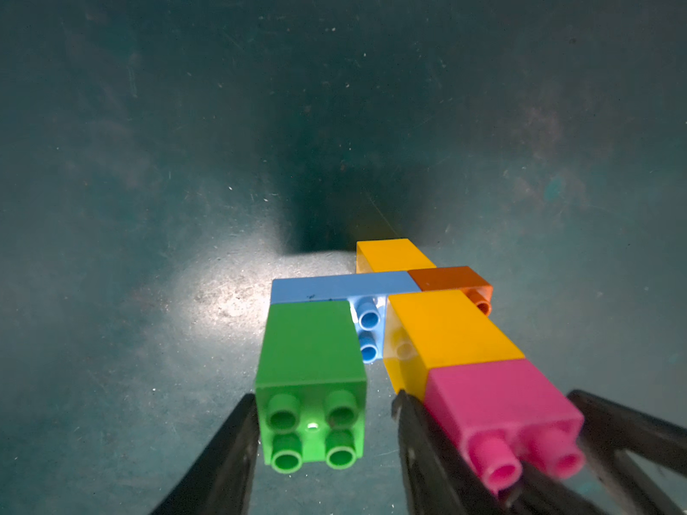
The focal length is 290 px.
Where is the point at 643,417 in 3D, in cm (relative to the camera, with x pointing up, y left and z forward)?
(-4.5, -9.0, 9.2)

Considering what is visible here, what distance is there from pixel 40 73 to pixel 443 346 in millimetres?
192

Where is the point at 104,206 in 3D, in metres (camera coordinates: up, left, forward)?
(0.024, 0.120, 0.138)

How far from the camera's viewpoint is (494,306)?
0.648 ft

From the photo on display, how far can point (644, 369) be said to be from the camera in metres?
0.24

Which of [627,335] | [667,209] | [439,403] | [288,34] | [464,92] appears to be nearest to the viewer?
[439,403]

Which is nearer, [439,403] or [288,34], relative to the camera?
[439,403]

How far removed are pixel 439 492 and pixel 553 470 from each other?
32 mm

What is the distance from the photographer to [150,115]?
0.419 ft

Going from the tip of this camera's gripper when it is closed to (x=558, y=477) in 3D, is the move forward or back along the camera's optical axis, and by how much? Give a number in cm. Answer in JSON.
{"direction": "back", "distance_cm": 1.8}

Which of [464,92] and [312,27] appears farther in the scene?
[464,92]

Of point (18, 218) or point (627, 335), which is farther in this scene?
point (627, 335)

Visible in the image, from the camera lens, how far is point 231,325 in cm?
17.3

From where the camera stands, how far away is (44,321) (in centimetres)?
15.4

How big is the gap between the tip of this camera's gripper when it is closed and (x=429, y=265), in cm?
7.9

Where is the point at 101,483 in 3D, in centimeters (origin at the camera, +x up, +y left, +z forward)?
(-15.3, 17.6, 20.3)

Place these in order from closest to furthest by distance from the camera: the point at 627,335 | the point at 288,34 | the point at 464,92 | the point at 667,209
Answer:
1. the point at 288,34
2. the point at 464,92
3. the point at 667,209
4. the point at 627,335

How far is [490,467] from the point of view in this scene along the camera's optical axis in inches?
2.80

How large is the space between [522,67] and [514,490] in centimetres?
16.6

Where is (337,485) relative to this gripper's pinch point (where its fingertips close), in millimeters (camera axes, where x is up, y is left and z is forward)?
(-128, 1, 146)

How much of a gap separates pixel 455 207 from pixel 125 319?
19.9 centimetres

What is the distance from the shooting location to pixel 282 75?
0.13m

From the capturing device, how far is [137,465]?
0.20 m

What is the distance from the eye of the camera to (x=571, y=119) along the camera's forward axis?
16.0 cm

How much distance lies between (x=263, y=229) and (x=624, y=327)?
0.875 feet

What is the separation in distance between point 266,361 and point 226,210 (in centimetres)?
8.9

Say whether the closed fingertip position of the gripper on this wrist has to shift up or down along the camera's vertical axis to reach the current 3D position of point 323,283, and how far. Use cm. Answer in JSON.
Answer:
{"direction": "up", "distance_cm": 3.8}
